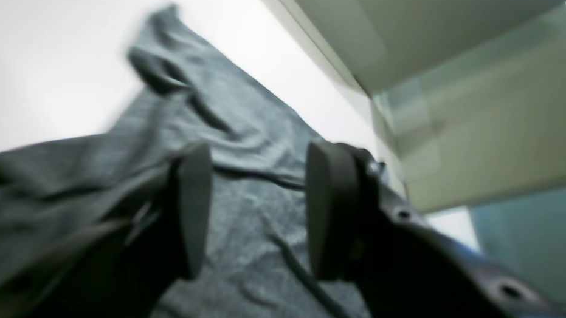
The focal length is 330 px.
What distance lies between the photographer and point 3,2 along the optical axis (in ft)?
0.800

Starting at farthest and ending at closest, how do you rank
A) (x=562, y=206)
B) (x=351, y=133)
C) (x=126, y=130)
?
(x=562, y=206) > (x=351, y=133) > (x=126, y=130)

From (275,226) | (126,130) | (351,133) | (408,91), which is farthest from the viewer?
(408,91)

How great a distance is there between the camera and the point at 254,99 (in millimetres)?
458

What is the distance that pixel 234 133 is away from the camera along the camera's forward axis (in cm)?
39.6

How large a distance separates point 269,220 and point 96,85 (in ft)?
0.728

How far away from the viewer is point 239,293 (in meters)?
0.307

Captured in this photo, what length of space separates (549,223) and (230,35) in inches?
57.49

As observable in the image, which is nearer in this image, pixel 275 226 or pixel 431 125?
pixel 275 226

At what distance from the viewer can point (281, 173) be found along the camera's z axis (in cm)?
43.4

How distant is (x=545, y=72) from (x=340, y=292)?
70.3 cm

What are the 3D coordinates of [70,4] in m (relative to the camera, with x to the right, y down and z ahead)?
(-0.189, -0.137, 0.291)

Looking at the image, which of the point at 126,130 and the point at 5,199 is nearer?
the point at 5,199

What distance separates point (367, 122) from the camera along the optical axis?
79.4 centimetres

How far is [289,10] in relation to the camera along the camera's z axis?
0.674 metres

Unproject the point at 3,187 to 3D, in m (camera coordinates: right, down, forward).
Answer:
(-0.171, 0.017, 0.189)

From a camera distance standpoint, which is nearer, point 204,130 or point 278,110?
point 204,130

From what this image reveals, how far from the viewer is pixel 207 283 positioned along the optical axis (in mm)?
283

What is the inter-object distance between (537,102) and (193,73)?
747mm

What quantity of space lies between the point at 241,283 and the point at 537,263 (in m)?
1.437

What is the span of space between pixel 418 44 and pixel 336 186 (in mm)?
780

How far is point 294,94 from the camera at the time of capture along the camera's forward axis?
559mm

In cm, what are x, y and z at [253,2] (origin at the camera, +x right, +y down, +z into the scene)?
(-5.1, -26.1, 57.1)
